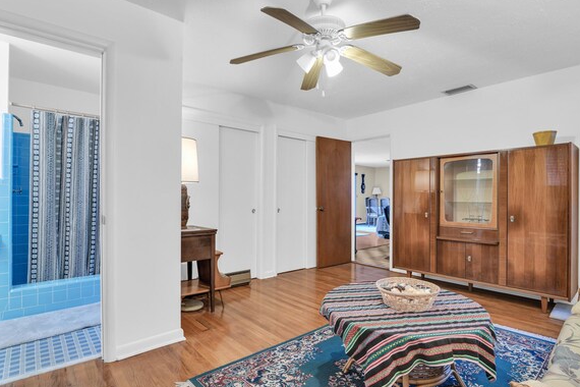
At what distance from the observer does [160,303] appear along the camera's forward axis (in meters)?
2.30

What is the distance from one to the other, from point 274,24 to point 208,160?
1891 millimetres

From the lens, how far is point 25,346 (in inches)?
92.3

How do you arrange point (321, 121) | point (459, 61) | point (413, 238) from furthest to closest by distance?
point (321, 121) → point (413, 238) → point (459, 61)

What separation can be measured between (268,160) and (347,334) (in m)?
3.04

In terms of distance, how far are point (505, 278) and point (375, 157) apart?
688 centimetres

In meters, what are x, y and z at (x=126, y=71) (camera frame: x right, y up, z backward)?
(-1.10, 0.82, -2.16)

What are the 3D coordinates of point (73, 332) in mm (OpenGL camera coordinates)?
(-1758, -1133, -2608)

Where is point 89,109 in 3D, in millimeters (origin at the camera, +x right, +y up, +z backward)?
(-2359, 987, -3775)

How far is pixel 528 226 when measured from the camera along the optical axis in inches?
117

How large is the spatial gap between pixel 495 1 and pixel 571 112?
1.84 meters

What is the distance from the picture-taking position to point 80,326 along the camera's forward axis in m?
2.73

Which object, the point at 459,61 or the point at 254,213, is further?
the point at 254,213

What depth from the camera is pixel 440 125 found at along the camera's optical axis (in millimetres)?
4094

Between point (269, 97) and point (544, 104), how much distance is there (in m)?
3.12

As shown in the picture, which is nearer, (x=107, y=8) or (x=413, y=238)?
(x=107, y=8)

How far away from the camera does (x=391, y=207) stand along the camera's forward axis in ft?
14.0

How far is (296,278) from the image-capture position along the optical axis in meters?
4.21

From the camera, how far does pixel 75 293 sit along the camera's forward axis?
344cm

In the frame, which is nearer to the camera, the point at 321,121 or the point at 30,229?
the point at 30,229

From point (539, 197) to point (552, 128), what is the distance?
83 cm

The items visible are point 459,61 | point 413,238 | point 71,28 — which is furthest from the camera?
point 413,238

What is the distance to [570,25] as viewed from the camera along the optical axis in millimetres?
2319
